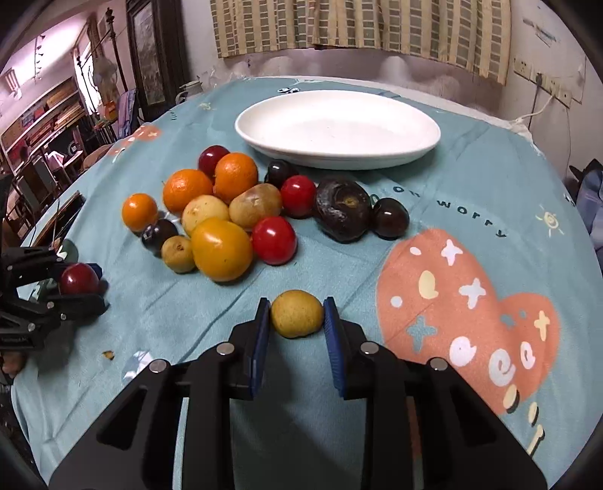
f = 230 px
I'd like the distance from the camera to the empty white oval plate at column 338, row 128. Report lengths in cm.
27.6 cm

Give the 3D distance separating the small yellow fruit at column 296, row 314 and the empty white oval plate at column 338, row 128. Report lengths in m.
0.257 m

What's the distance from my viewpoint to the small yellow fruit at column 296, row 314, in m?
0.109 m

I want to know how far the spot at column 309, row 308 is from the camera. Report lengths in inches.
4.4 in

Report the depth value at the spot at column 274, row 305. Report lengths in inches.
4.6 in

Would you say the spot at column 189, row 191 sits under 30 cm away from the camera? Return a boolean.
True

